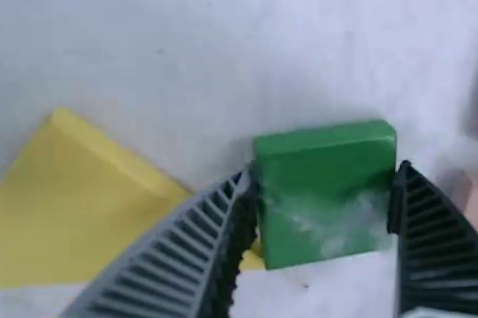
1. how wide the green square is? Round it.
3 centimeters
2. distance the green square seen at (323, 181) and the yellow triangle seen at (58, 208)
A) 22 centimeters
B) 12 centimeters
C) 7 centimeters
C)
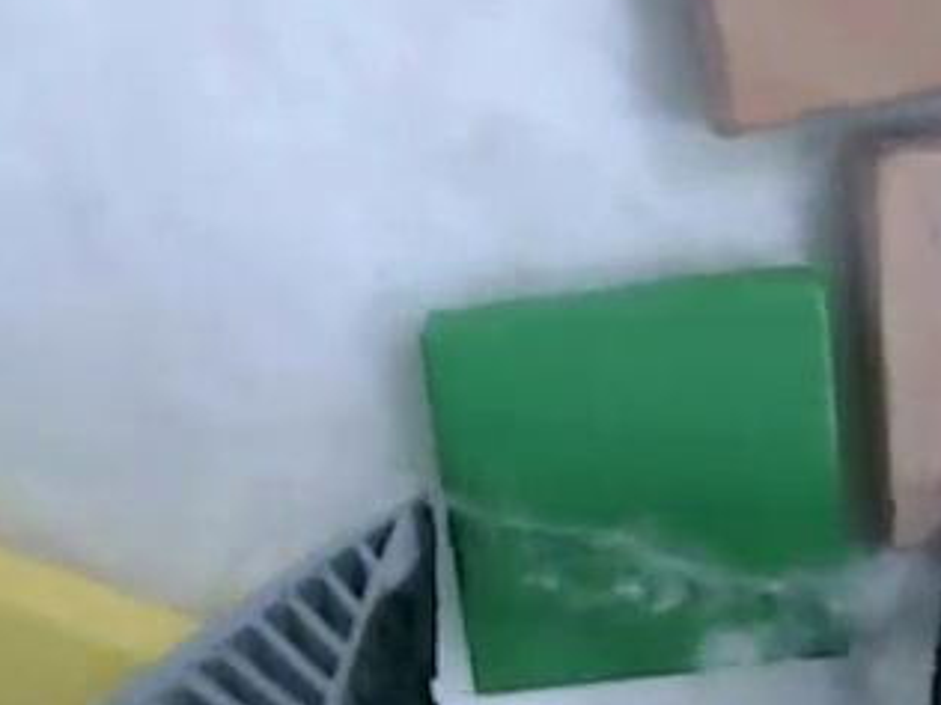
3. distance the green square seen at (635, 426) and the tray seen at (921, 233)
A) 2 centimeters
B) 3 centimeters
B)
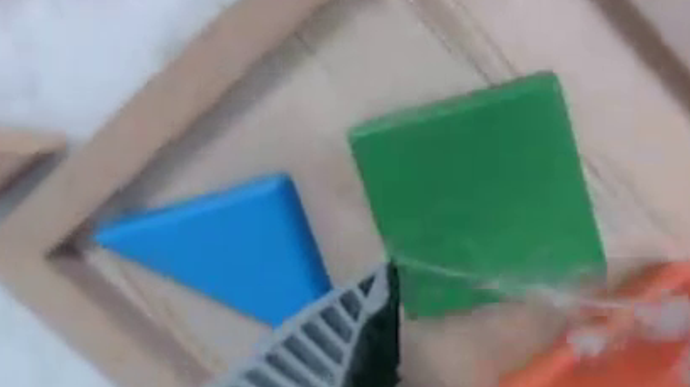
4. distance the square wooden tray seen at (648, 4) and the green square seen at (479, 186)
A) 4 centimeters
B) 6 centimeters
A)
